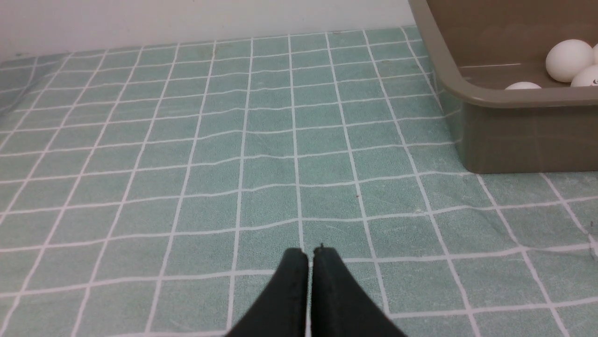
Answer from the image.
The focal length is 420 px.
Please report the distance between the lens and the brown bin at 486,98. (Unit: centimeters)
Approx. 25.5 centimeters
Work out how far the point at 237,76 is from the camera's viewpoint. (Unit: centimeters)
Approx. 46.8 centimeters
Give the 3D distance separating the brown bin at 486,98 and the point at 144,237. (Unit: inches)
Approx. 9.7 inches
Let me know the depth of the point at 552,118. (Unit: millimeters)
Approx. 276 millimeters
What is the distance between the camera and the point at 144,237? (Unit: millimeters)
Approx. 305 millimeters
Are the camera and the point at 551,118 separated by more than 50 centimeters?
No
